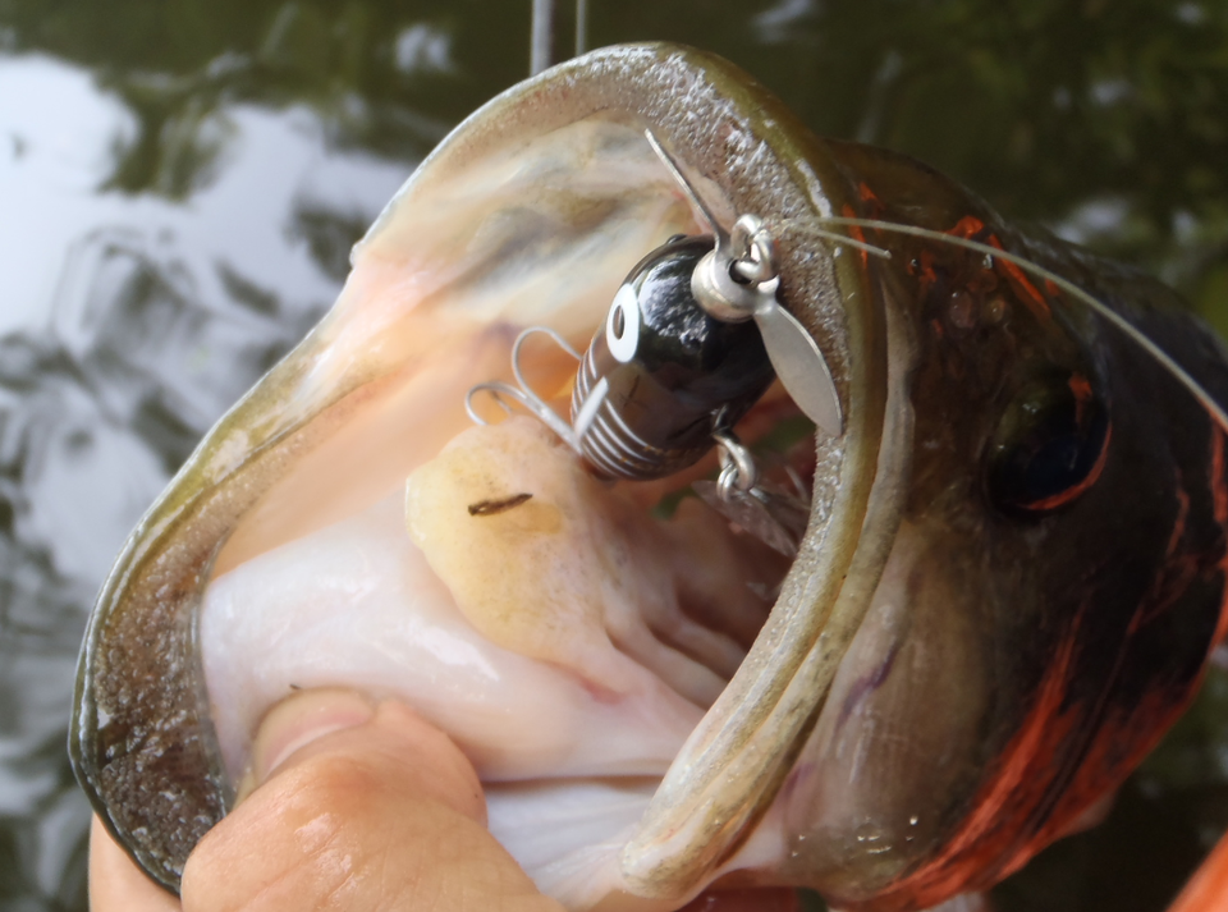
the depth at the metal propeller blade @ <759, 305>? -> Approx. 6.5 inches.
How much length does the metal propeller blade @ <759, 305> have? -> Approx. 1.6 inches.
